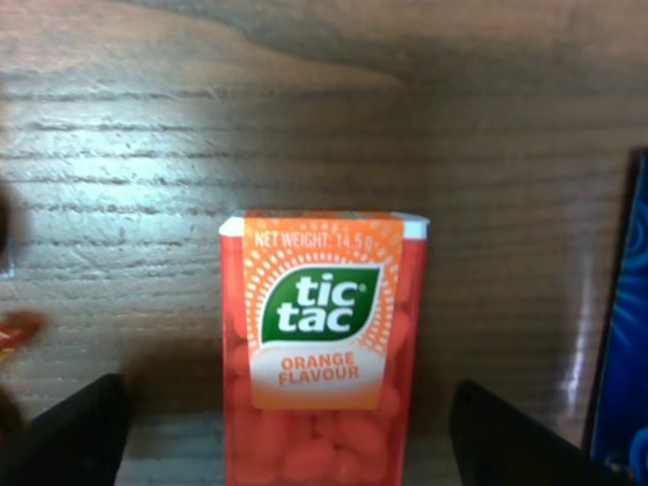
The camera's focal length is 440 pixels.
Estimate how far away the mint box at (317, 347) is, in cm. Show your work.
Real size ≈ 3.6 cm
Edge pixels: (223, 347), (415, 347)
Size in the image = 415 - 223 = 192 px
Distance from the camera = focal length × real size / size in the image = 440 × 3.6 / 192 = 8.2 cm
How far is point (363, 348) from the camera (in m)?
0.080
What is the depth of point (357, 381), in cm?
8.1
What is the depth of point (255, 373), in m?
0.080
